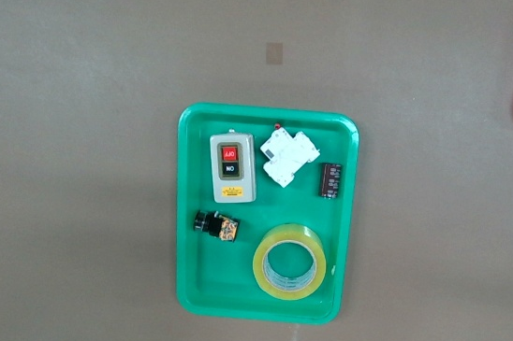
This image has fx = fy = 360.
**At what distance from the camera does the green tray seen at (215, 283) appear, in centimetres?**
61.0 centimetres

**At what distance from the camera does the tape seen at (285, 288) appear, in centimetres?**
56.4 centimetres

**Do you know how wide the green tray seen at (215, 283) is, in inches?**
10.4 inches

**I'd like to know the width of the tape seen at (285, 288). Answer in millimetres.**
108 millimetres

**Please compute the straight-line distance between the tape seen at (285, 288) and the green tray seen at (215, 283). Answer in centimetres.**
12.6 centimetres

